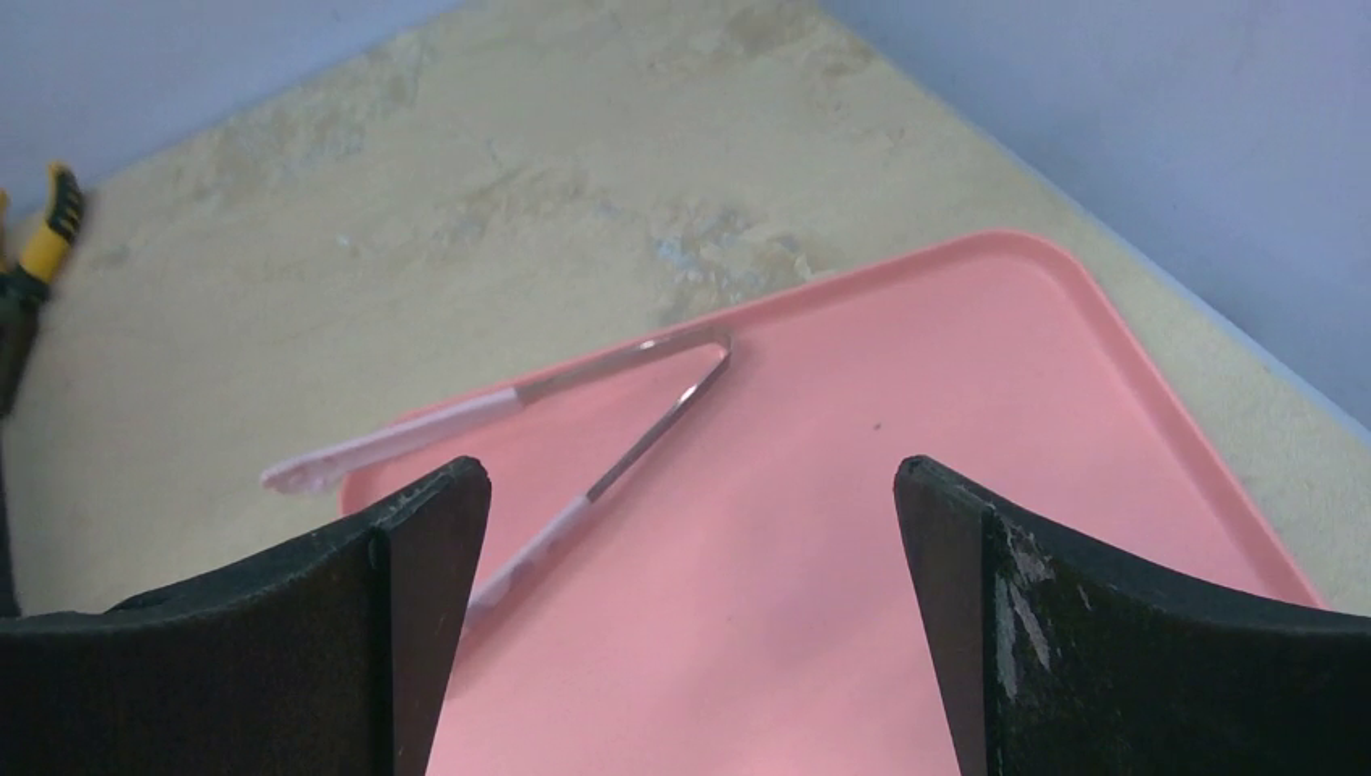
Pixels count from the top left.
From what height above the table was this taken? approx. 24.9 cm
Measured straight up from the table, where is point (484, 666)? approx. 0.0 cm
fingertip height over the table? approx. 11.1 cm
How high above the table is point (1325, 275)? approx. 2.1 cm
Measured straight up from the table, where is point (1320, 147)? approx. 5.9 cm
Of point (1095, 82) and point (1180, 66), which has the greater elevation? point (1180, 66)
